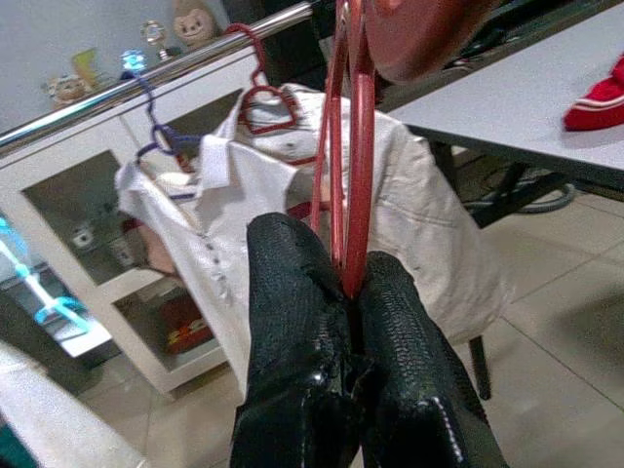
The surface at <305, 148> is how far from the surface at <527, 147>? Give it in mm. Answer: Around 264 millimeters.
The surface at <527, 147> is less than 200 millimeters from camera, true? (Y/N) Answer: N.
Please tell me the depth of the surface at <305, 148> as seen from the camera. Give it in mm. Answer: Around 533 millimeters.
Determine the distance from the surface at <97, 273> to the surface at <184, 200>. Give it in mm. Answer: Around 658 millimeters.
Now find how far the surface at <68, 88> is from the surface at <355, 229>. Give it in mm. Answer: Around 1482 millimeters.
